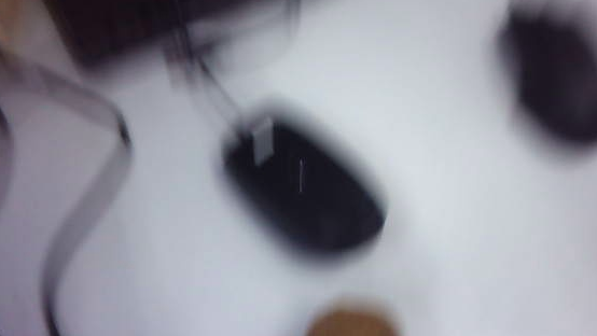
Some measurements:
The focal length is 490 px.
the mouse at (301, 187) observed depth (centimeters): 27.9
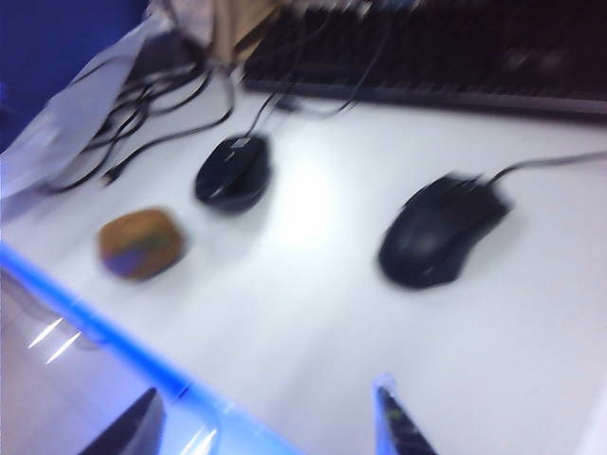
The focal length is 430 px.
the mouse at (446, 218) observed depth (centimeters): 32.5
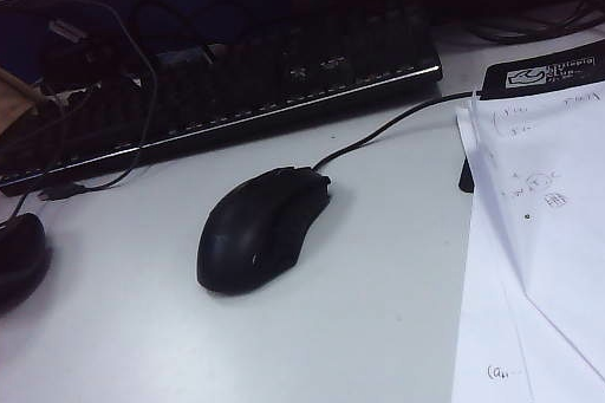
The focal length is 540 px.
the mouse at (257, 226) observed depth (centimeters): 33.4
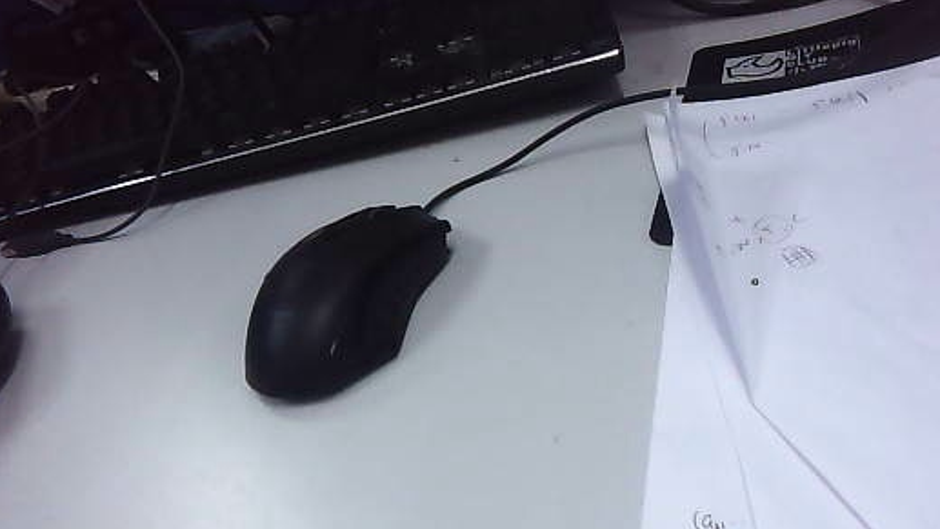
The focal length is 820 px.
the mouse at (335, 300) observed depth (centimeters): 33.1
